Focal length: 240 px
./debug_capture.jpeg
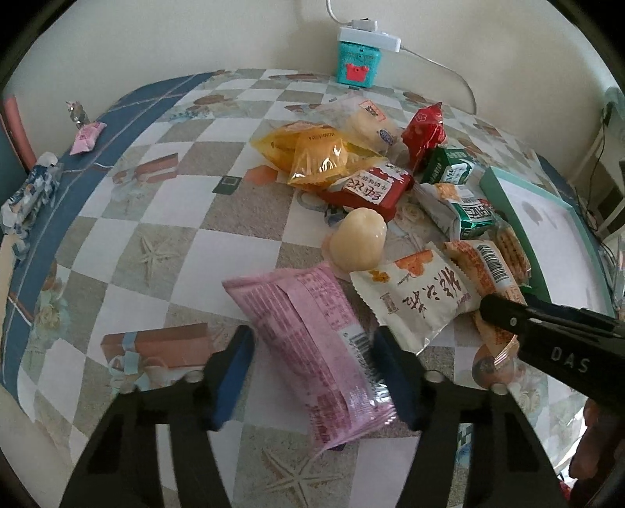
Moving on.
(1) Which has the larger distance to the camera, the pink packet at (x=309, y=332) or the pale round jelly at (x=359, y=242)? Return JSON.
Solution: {"result": "pale round jelly"}
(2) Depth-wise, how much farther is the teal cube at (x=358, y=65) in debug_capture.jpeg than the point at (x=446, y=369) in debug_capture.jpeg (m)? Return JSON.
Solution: {"result_m": 0.180}
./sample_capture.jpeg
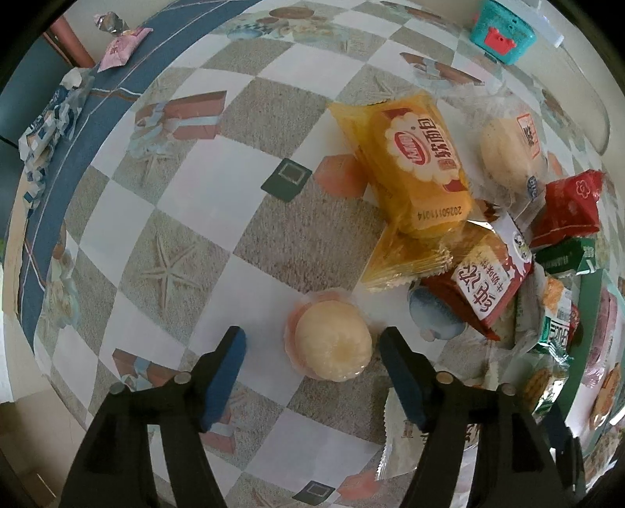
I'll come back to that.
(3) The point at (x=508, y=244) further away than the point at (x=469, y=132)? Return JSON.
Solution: {"result": false}
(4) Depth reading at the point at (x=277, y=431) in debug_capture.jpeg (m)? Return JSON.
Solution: {"result_m": 0.111}
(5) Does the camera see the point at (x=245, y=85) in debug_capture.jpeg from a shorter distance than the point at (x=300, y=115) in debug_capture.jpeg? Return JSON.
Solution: {"result": false}
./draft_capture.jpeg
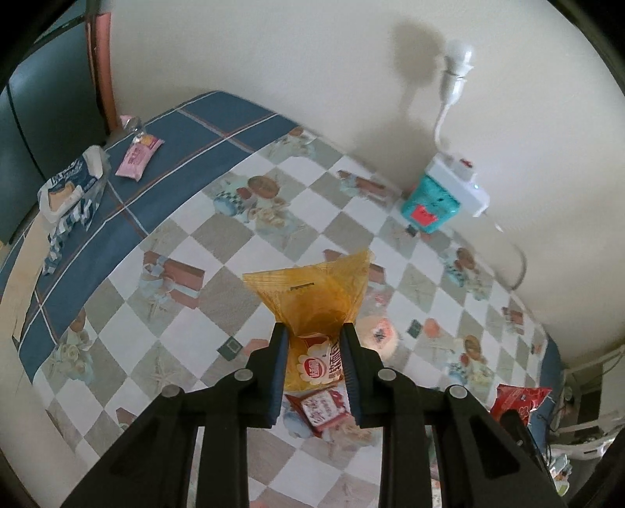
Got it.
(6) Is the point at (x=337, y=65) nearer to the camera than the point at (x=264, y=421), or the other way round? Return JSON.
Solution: {"result": "point at (x=264, y=421)"}
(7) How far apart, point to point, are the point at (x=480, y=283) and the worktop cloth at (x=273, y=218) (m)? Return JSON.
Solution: {"result_m": 0.403}
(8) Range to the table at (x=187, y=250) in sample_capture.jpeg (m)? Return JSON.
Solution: {"result_m": 0.126}
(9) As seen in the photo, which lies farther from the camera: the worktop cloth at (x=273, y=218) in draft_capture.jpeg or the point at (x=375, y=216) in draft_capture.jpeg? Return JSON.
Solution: {"result": "point at (x=375, y=216) in draft_capture.jpeg"}
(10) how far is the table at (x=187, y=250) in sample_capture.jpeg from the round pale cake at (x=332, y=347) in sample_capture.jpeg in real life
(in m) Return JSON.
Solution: {"result_m": 0.096}
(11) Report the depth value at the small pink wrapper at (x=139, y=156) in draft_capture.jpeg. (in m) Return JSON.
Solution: {"result_m": 0.287}
